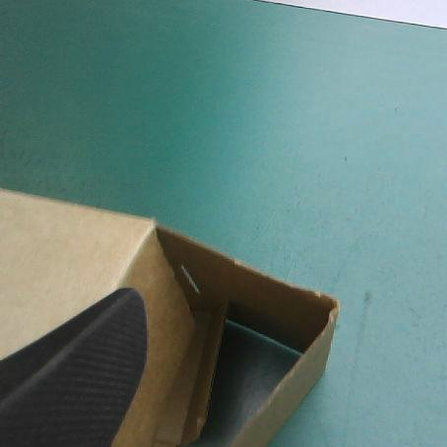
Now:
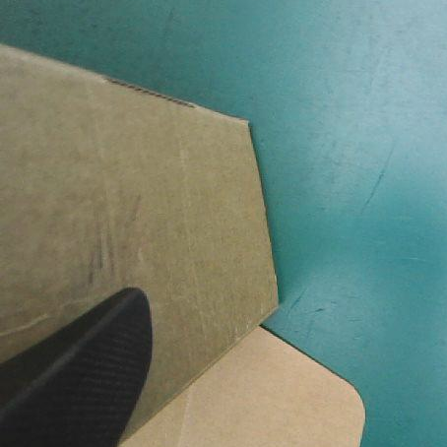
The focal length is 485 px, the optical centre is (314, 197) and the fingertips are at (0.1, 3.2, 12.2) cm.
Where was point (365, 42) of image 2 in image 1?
[281, 259]
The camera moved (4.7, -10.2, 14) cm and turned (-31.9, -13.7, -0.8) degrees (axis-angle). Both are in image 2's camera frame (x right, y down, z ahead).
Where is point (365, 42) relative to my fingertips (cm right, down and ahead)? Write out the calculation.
Same point in image 1: (281, 259)
Lens distortion: small
With the camera's turn undone = (281, 259) rotated by (31.9, 13.7, 0.8) degrees = (405, -27)
Disparity in y = -27 − 42 = -69 px
Pixels from centre = -27 − 197 = -224 px
Depth = (focal length × move down − pixels from centre × move ahead) ÷ disparity = (485 × (-10.2) − (-224) × 14) ÷ (-69) = (-4947 − (-3136)) ÷ (-69) = -1811 ÷ (-69) = 26.2 cm
Right of the camera = (x − centre x) × depth ÷ focal length = (365 − 314) × 26.2 ÷ 485 = 2.8 cm
Down from the camera = (y − centre y) × depth ÷ focal length = (42 − 197) × 26.2 ÷ 485 = -8.4 cm
From the fingertips = (right, down, depth) − fingertips = (2.8, -8.4, 26.2) − (0.1, 3.2, 12.2) = (2.7, -11.6, 14.0) cm
Between the fingers? no
